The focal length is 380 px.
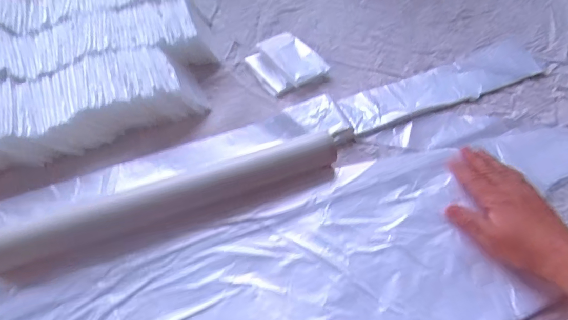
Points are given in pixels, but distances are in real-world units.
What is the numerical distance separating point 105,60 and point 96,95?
56 mm

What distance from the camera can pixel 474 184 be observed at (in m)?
0.410

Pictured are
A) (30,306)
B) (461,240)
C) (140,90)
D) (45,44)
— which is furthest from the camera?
(45,44)

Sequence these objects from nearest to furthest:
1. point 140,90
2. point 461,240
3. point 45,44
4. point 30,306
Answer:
point 30,306 < point 461,240 < point 140,90 < point 45,44

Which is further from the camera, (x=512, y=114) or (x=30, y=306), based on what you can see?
(x=512, y=114)

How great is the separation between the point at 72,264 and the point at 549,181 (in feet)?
1.693

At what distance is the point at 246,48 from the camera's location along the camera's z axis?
563mm

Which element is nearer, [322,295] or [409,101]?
[322,295]

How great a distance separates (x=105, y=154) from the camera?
44.9cm

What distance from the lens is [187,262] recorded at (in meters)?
0.373

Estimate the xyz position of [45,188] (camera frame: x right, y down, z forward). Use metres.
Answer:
(-0.258, 0.031, 0.410)

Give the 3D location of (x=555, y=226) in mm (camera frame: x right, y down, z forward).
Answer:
(254, 62, 355)

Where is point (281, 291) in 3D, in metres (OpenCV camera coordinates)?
(-0.002, 0.124, 0.360)

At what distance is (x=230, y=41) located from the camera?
0.570m

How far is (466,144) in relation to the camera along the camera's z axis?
0.453 metres

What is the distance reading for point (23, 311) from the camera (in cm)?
34.2

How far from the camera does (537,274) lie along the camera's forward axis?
0.349 metres

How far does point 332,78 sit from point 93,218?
13.49 inches

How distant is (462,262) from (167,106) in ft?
1.201

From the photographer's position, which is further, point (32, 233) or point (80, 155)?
point (80, 155)

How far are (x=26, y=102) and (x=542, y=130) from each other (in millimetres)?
612

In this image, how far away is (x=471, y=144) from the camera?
45.2cm

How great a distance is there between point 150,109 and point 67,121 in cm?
8.7
